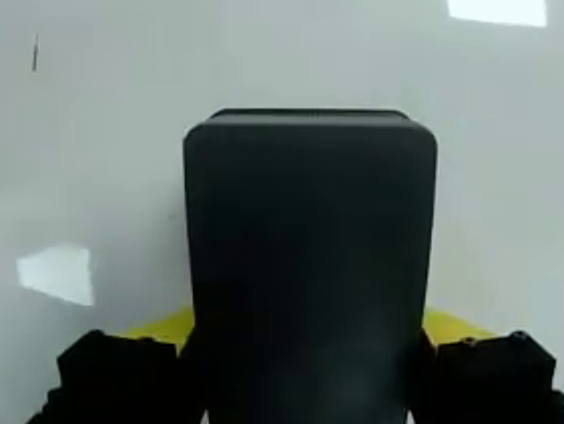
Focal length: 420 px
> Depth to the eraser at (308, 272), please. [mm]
I'd estimate 83 mm.
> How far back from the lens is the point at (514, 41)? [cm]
Roughly 13.0 cm from the viewpoint.
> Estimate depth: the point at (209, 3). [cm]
The point at (209, 3) sits about 14.0 cm away.
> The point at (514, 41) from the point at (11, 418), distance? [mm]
roughly 317 mm
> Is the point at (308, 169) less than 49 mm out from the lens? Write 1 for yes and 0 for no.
0
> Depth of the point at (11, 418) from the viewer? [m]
The depth is 0.192 m.
